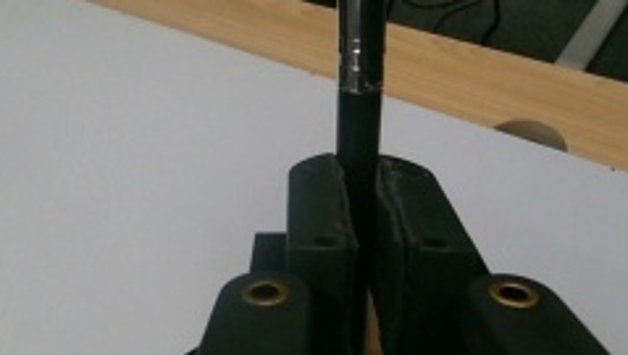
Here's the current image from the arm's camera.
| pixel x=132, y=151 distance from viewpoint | 37.7 centimetres |
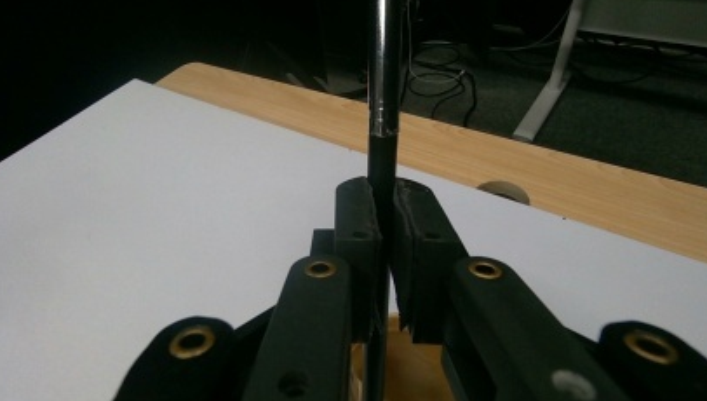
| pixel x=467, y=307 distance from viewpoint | 6.6 centimetres |
